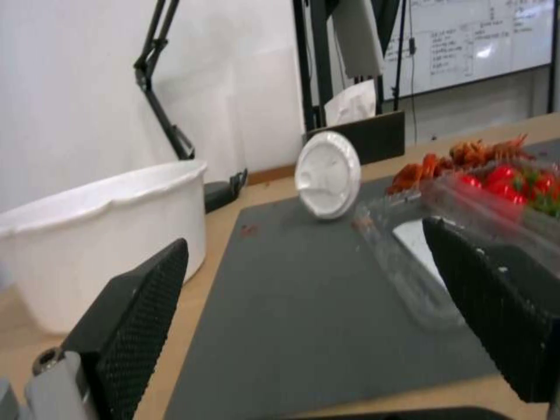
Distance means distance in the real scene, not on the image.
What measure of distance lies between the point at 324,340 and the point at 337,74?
267.6cm

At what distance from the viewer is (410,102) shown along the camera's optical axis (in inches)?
105.71

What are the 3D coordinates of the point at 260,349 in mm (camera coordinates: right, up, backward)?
(-14, -75, -211)

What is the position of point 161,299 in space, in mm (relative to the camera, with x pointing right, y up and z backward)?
(-41, -22, -98)

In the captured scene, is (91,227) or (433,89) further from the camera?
(433,89)

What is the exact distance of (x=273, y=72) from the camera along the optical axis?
68.5 centimetres

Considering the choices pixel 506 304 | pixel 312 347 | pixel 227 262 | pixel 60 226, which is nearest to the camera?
pixel 506 304

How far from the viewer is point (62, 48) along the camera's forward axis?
2.330 feet

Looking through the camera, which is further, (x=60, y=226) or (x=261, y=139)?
(x=261, y=139)

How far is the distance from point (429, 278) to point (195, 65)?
681mm

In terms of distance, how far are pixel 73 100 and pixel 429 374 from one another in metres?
0.900

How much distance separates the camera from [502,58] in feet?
8.116

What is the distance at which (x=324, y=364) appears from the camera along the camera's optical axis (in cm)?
18.6

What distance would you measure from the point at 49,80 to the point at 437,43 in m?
2.707

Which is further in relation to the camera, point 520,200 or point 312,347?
point 520,200

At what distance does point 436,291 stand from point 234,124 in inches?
24.64

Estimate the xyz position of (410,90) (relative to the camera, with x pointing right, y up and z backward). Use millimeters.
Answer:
(1154, 822, -2491)

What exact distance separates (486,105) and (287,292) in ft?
10.874

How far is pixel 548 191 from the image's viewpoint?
269 mm

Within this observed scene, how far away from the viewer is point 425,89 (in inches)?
98.13

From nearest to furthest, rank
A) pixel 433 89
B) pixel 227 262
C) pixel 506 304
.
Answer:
1. pixel 506 304
2. pixel 227 262
3. pixel 433 89

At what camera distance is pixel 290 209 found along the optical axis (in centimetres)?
48.9

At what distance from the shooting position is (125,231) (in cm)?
26.1
